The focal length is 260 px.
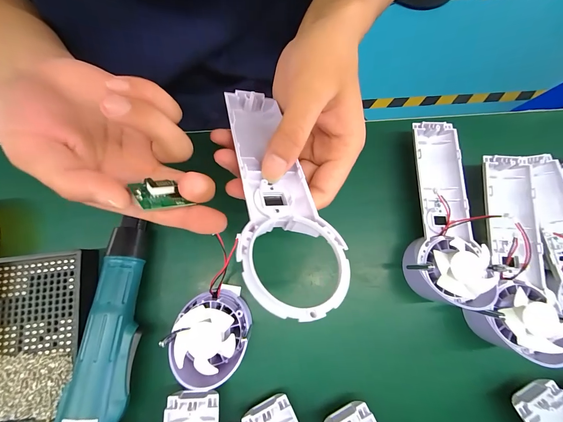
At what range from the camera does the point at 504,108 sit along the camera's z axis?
1.11 metres

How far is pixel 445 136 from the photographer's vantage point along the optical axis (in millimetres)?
274

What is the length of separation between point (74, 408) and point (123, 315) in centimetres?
6.7

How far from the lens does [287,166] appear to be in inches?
6.71

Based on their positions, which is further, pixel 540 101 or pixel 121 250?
pixel 540 101

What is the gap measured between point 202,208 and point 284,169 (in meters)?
0.06

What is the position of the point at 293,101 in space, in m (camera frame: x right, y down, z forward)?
(0.007, -0.066, 0.159)

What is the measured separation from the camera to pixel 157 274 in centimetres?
25.9

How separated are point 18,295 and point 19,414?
0.10 metres

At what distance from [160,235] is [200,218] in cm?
12.9

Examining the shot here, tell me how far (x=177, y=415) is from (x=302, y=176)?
0.21 meters

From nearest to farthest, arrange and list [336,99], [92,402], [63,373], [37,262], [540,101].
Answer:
[336,99] < [92,402] < [63,373] < [37,262] < [540,101]

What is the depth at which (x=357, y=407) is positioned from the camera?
21.5 centimetres

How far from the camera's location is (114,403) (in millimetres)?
203

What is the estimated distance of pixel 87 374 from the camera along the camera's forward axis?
7.89 inches

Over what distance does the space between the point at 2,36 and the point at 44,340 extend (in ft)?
0.79

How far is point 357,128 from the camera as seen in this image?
0.577ft

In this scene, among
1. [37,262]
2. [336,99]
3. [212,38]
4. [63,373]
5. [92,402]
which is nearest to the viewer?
[336,99]

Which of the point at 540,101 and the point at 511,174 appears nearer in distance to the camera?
the point at 511,174

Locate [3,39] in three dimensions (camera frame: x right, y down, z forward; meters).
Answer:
(-0.195, -0.120, 0.182)

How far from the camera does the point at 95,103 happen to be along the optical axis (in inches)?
6.78

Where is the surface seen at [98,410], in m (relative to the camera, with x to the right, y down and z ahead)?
(-0.137, 0.149, 0.197)
